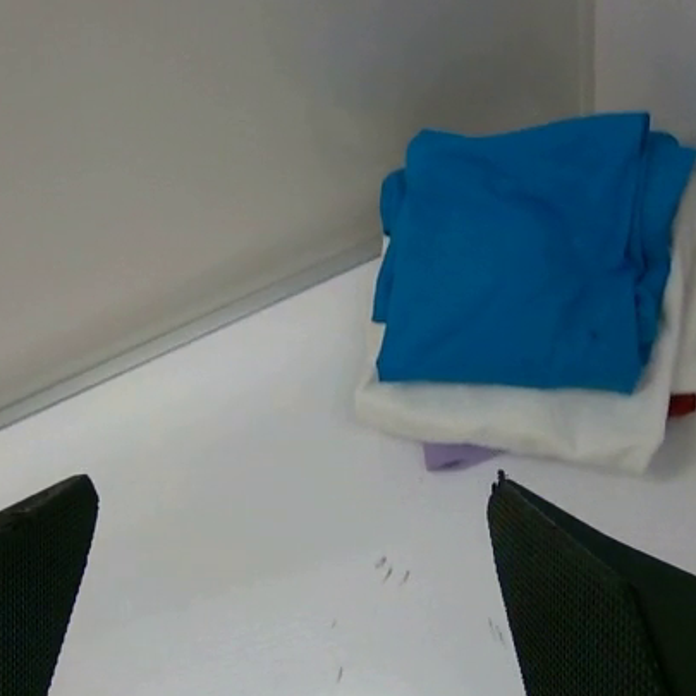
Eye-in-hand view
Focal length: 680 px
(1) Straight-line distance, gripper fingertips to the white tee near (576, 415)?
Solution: The white tee near (576, 415) lies roughly 353 millimetres from the fingertips.
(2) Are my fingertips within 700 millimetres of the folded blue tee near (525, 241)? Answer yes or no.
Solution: yes
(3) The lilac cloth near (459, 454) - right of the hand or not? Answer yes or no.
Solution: yes
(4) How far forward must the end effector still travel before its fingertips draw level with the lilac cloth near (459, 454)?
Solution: Moving straight along its axis, the tool tip reaches the level of the lilac cloth near (459, 454) after 230 millimetres.
